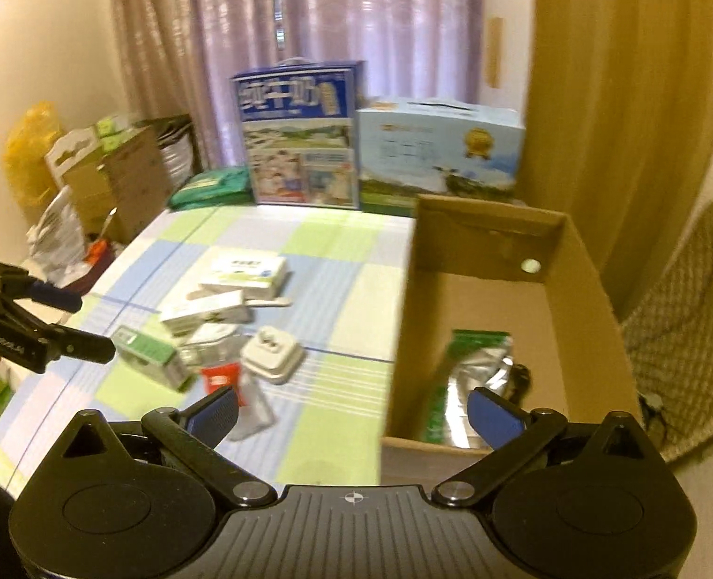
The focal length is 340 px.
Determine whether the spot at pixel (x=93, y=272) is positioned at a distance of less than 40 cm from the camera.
Nope.
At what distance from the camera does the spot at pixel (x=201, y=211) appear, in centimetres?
About 69.8 cm.
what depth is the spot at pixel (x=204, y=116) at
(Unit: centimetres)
143.3 cm.
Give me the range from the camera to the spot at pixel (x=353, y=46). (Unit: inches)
The depth is 47.5 in.
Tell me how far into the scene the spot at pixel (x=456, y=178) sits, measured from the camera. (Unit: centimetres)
Close to 55.5 cm.
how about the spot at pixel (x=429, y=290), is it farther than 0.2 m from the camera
Yep.
